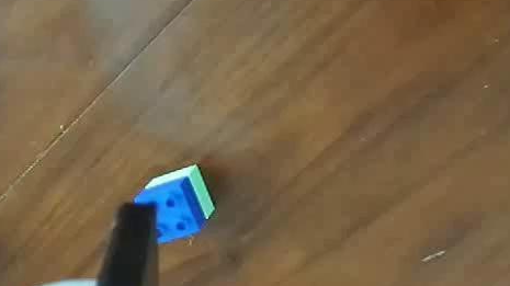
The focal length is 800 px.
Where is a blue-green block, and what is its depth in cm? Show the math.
Pixel: (174, 204)
Edge pixels: (164, 175), (187, 238)
Apparent span = sqrt((187 - 164)^2 + (238 - 175)^2) = 67 px
Real span: about 4.1 cm
Depth = focal length * real span / apparent span = 800 * 4.1 / 67 = 49.0 cm
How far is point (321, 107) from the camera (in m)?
0.493
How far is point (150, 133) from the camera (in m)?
0.526
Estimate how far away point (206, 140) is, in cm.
51.7
